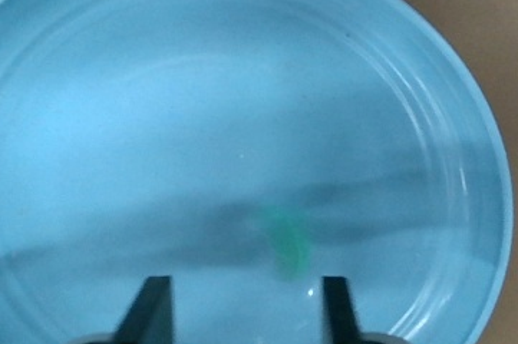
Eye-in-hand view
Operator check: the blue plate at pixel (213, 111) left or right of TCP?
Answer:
left
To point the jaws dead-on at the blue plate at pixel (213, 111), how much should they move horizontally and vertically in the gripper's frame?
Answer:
1.2 centimeters to the left and 5.5 centimeters up
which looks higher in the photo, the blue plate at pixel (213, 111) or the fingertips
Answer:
the blue plate at pixel (213, 111)
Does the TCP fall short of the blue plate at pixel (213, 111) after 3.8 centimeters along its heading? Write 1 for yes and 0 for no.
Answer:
0
